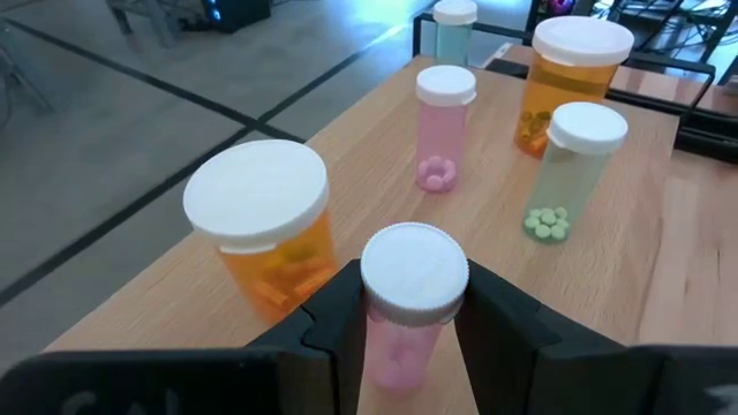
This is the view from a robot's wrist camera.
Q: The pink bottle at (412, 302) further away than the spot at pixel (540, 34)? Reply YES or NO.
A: NO.
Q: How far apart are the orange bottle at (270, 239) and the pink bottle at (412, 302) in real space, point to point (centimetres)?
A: ~4.7 centimetres.
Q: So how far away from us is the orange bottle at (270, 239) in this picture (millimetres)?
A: ~109 millimetres.
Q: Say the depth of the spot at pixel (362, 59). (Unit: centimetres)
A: ~248.0 centimetres.
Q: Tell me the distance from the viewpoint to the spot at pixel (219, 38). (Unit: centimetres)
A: ~283.8 centimetres.
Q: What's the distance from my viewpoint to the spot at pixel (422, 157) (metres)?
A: ~0.197 metres.
